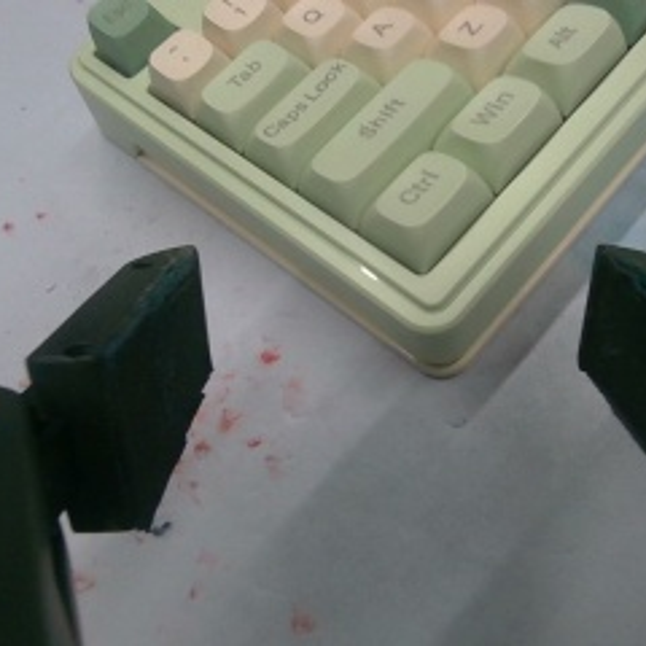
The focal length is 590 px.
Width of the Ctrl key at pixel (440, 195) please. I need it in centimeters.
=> 2.2 centimeters
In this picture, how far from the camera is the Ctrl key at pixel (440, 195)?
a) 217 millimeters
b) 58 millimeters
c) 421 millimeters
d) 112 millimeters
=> d
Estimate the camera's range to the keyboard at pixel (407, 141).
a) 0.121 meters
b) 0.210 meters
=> a
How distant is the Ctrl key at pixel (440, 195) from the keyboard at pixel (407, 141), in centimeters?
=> 1.7 centimeters
